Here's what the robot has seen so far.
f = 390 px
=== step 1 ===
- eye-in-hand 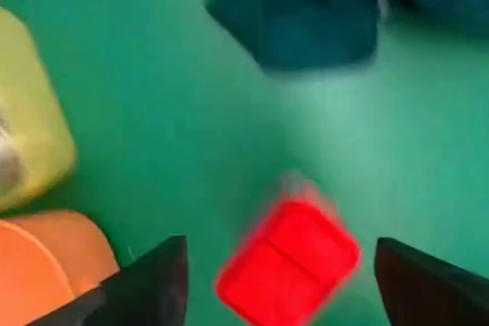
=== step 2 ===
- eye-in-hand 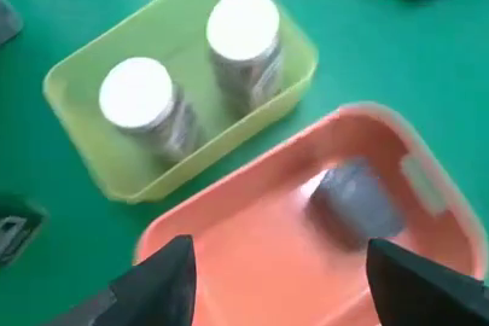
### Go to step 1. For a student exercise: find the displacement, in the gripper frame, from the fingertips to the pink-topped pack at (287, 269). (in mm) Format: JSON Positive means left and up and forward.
{"left_mm": -10, "up_mm": -48, "forward_mm": 66}

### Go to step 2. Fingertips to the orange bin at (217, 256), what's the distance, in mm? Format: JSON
{"estimate_mm": 233}

